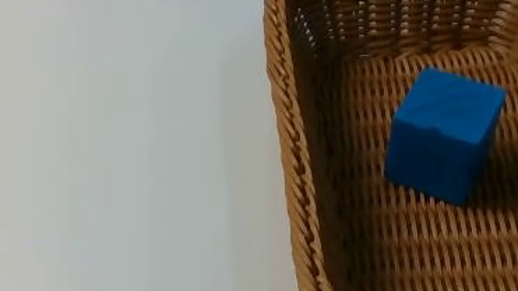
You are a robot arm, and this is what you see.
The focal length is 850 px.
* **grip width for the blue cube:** 2 inches
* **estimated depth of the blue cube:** 19 inches
